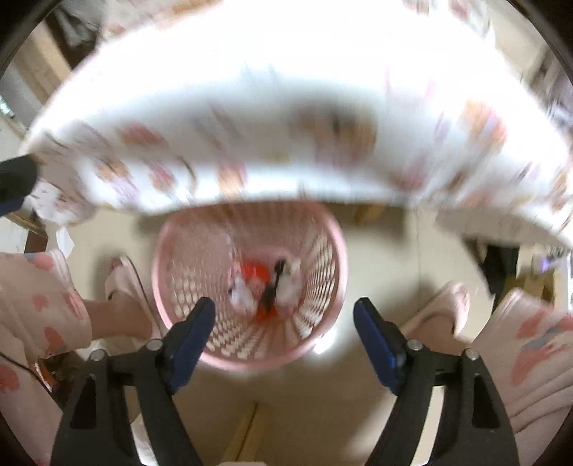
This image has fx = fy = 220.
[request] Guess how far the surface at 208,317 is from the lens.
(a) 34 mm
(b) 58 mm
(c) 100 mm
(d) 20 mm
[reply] (c)
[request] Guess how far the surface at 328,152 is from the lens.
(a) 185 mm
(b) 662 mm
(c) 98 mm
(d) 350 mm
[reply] (c)
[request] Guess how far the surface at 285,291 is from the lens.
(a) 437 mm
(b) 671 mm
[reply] (a)
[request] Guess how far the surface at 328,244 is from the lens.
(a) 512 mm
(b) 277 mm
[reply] (b)
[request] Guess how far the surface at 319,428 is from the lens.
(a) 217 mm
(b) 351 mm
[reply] (b)
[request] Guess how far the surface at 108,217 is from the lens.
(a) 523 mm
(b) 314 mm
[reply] (a)
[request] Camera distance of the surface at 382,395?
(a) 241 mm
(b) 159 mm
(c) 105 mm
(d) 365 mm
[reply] (d)
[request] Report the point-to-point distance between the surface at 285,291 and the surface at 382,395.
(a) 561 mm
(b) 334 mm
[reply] (b)
